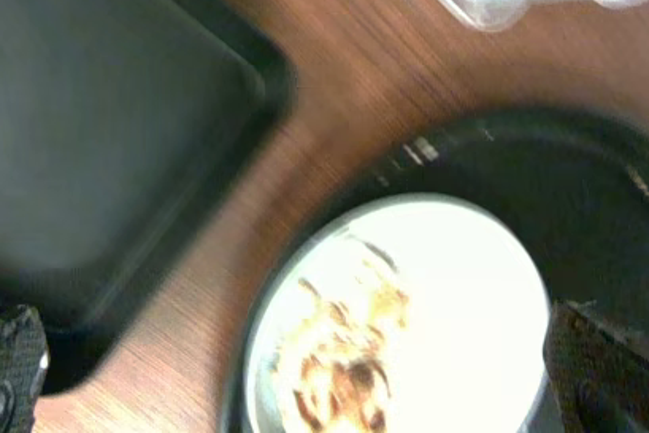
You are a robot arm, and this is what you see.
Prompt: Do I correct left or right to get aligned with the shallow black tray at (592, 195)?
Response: right

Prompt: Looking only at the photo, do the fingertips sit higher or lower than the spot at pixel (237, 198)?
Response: lower

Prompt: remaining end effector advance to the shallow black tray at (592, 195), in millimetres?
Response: 216

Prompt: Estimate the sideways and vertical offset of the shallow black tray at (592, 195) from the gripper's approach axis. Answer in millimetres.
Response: right: 191, then down: 102

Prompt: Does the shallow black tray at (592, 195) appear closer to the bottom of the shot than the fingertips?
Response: no

